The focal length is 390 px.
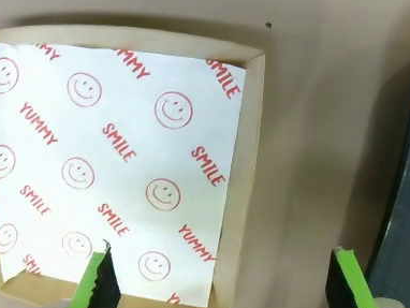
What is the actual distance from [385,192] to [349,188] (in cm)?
1.9

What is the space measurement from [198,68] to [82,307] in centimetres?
11.2

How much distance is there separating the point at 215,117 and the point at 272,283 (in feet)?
0.324

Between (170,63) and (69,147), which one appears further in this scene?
(69,147)

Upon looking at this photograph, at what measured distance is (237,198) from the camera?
18.9 centimetres

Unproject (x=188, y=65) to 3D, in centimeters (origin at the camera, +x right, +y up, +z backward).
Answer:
(-0.8, 3.9, -17.1)

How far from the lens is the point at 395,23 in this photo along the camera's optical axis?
0.153m

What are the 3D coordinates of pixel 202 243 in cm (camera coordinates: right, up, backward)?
(-0.2, -4.7, -20.1)

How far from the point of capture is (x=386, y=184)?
179 millimetres

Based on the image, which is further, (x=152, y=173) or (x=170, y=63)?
(x=152, y=173)

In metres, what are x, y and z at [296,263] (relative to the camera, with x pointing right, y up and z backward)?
(0.049, -0.059, -0.200)

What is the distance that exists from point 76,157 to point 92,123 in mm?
21

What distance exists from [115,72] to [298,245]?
126mm

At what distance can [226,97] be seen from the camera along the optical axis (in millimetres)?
174

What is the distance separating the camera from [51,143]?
19.2 cm

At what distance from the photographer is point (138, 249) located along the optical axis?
208 mm

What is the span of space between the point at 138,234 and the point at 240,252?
55 millimetres

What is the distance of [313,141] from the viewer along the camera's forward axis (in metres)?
0.176

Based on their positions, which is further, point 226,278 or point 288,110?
point 226,278

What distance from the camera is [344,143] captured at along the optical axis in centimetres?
17.5

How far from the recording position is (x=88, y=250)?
211 millimetres
